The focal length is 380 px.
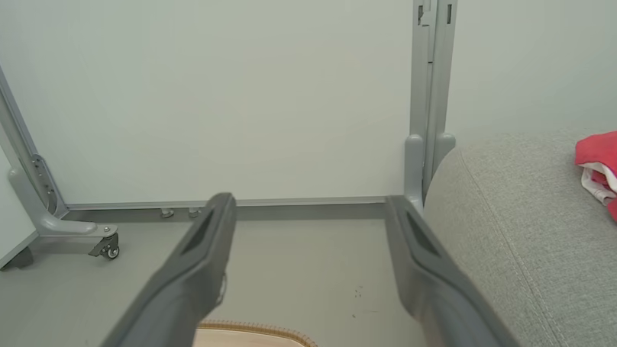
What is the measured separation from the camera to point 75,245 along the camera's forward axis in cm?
92.3

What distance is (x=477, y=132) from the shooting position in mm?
818

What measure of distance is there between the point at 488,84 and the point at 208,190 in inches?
27.29

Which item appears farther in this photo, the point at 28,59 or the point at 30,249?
the point at 30,249

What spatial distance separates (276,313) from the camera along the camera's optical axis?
72.8cm

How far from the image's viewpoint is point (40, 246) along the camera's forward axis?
38.91 inches

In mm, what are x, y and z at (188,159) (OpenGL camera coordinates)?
(-300, 33, -927)

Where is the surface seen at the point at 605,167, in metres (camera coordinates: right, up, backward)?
(0.269, 0.005, -0.342)

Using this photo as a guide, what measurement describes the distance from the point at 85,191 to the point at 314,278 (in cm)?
68.2

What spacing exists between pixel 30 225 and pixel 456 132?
103.5 cm

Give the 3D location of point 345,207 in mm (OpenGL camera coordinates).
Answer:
(99, -93, -1021)

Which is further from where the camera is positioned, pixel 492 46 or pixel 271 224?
pixel 271 224

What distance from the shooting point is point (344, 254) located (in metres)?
0.86

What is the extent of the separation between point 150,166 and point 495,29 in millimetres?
836

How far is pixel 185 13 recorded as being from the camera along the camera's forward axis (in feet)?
2.51

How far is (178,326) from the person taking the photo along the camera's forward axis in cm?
7.0

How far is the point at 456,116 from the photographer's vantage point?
0.81 metres

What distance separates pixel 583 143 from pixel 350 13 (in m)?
0.48

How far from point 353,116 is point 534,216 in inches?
20.05

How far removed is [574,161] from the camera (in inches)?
16.79

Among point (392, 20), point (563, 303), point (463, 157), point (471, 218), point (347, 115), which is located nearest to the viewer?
point (563, 303)

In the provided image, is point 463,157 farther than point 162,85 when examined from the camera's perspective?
No

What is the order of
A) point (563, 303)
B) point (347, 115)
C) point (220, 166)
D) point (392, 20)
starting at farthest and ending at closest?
point (220, 166), point (347, 115), point (392, 20), point (563, 303)
